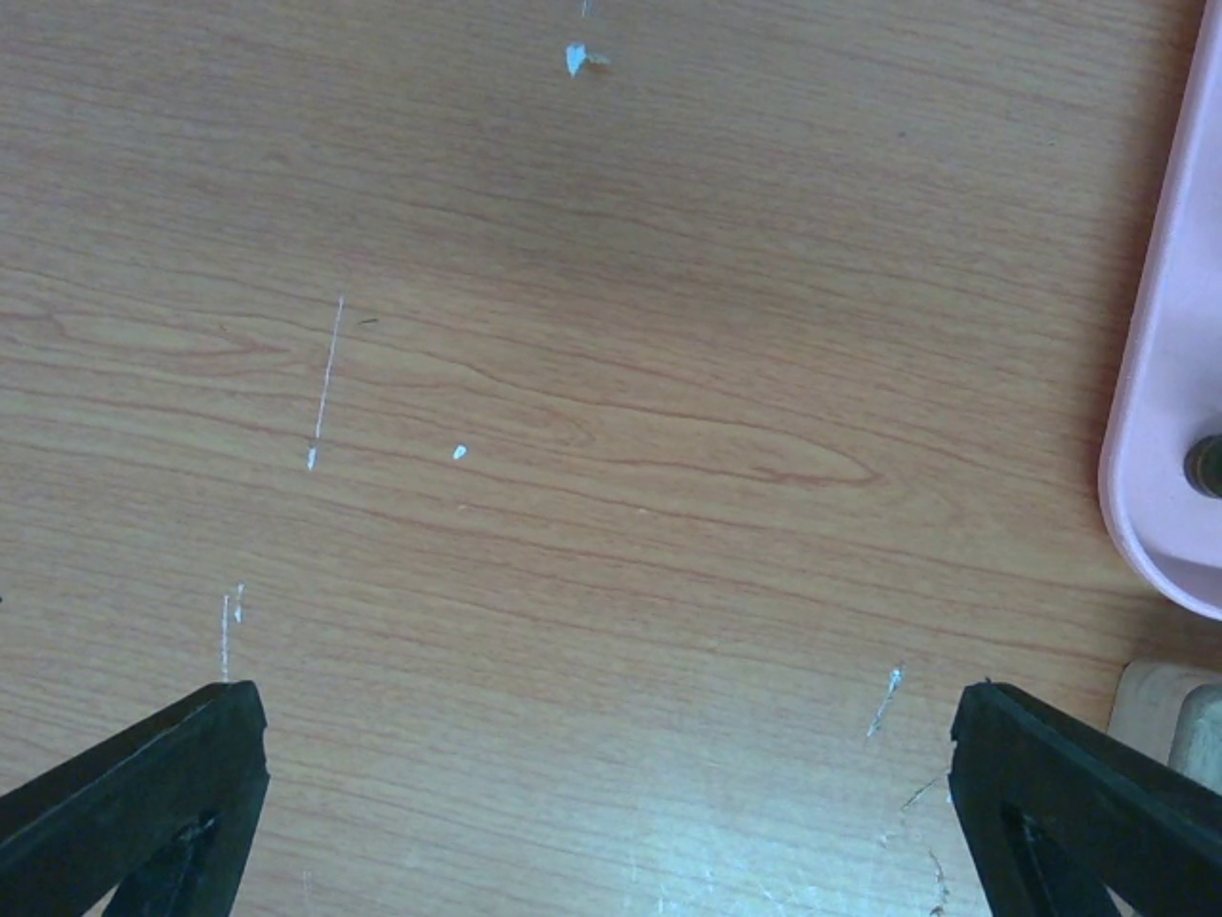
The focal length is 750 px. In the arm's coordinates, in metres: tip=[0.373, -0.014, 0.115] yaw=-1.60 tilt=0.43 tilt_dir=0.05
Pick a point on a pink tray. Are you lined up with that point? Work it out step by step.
Pink tray: pixel (1165, 526)
Spot straight below the gripper: (623, 594)
Offset right in the image ≈ 0.137 m
Offset up in the image ≈ 0.018 m
Image right, in the arm's axes = (cos(yaw), sin(yaw)) = (cos(-1.60), sin(-1.60)) = (-0.029, -1.000)
Image up, in the arm's axes = (-sin(yaw), cos(yaw)) = (1.000, -0.029)
Move = offset right × image right + offset up × image up = 0.137 × (-0.029, -1.000) + 0.018 × (1.000, -0.029) = (0.014, -0.138) m
Target = tip + move = (0.373, -0.014) + (0.014, -0.138) = (0.387, -0.152) m
Distance to move = √(0.014² + (-0.138)²) = 0.139 m
Lined up (within 0.02 m)? 0.139 ≥ 0.02, so no
